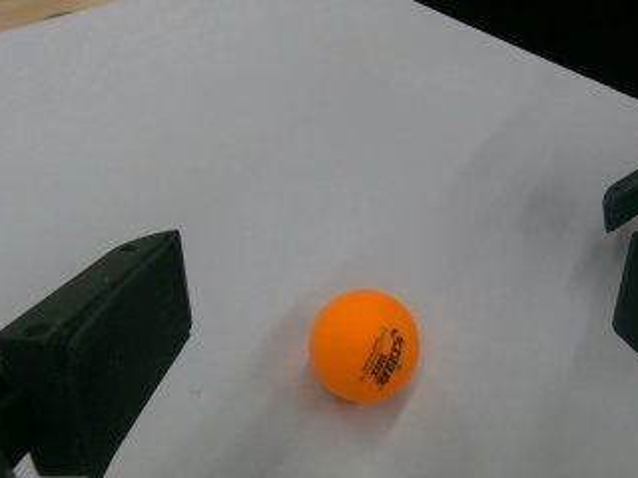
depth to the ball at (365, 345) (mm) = 142
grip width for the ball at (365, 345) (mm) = 38
